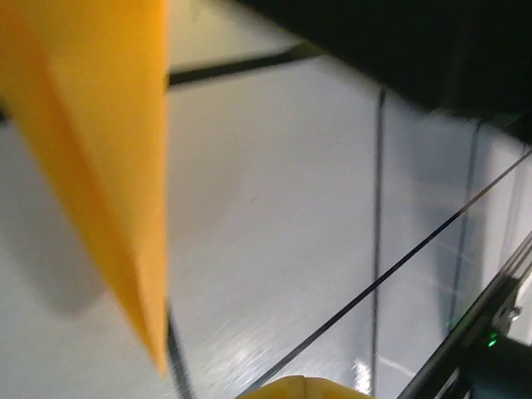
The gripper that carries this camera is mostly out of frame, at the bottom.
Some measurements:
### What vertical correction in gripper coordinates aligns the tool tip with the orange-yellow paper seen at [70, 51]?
0.069 meters up

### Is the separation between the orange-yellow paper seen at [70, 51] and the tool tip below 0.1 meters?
Yep

